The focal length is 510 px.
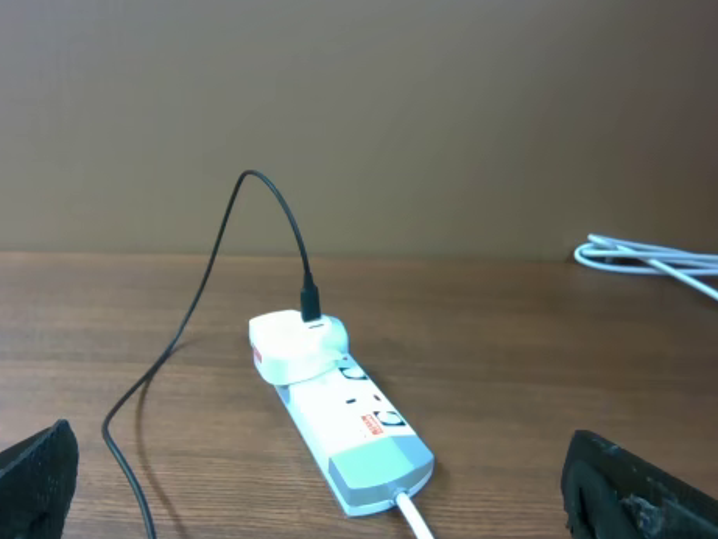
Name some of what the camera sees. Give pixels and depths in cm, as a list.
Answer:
- plain brownish wall (293, 83): 55.7 cm

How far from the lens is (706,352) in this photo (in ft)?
1.58

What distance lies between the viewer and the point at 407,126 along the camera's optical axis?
23.06 inches

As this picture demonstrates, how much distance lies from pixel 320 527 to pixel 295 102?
439 mm

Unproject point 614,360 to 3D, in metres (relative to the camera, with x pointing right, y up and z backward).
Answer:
(0.225, -0.081, -0.463)

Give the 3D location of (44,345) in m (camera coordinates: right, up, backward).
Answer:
(-0.287, -0.069, -0.439)

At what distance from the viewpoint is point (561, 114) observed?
58.8 centimetres

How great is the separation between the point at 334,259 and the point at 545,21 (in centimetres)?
34.9

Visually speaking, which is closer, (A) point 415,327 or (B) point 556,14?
(A) point 415,327

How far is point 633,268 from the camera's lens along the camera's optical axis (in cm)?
63.1

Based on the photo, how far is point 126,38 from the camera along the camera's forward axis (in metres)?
0.53

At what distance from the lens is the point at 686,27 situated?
0.55m

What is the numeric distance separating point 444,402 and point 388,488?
115 millimetres

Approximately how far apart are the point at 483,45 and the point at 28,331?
0.55 metres

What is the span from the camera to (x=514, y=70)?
565 mm

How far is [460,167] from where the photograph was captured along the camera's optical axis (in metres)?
0.61

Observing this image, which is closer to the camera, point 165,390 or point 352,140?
point 165,390

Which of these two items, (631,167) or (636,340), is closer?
(636,340)
